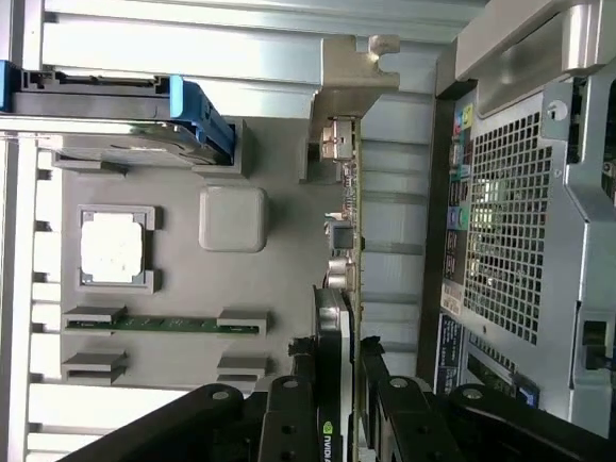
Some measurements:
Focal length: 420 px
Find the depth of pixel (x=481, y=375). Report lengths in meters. 0.279 meters
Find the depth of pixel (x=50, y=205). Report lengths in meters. 0.328 meters
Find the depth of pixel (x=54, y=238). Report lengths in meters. 0.328 meters
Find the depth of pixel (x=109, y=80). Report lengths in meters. 0.171 meters
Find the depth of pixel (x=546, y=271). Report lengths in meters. 0.186 meters
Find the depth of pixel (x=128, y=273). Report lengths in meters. 0.310 meters
